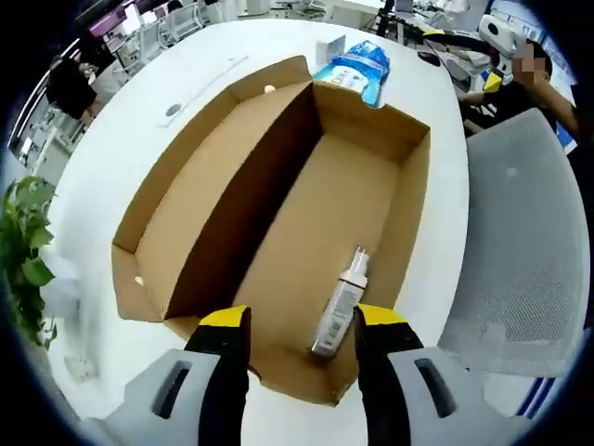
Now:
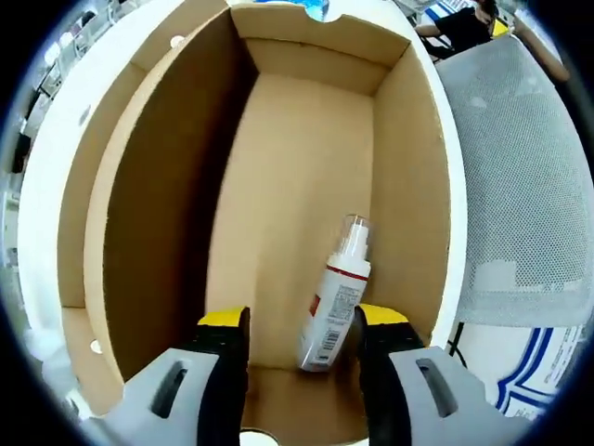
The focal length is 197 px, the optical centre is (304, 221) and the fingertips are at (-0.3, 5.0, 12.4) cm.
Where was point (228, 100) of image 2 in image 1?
[297, 147]
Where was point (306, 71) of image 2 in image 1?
[357, 137]
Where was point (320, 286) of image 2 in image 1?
[331, 289]
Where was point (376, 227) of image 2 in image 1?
[377, 257]
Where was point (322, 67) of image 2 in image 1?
[368, 137]
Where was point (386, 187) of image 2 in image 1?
[390, 230]
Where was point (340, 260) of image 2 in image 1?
[347, 274]
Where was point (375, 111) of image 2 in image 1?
[399, 176]
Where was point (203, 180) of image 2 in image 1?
[270, 199]
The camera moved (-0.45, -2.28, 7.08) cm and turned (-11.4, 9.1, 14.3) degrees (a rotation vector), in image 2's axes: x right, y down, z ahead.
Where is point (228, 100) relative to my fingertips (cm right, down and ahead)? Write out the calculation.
Same point in image 1: (297, 147)
Lens distortion: too large to triangulate
Depth ≈ 14.1 cm
Right of the camera ≈ -6.7 cm
Down from the camera ≈ -10.7 cm
From the fingertips = (right, down, depth) − fingertips = (-6.7, -10.7, 14.1) − (-0.3, 5.0, 12.4) = (-6.4, -15.7, 1.7) cm
Would the fingertips close on that exact spot? no
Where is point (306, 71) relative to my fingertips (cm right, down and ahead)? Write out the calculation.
Same point in image 1: (357, 137)
Lens distortion: too large to triangulate
Depth ≈ 15.4 cm
Right of the camera ≈ 0.2 cm
Down from the camera ≈ -15.0 cm
From the fingertips = (right, down, depth) − fingertips = (0.2, -15.0, 15.4) − (-0.3, 5.0, 12.4) = (0.5, -20.0, 3.0) cm
Would the fingertips close on that exact spot? no
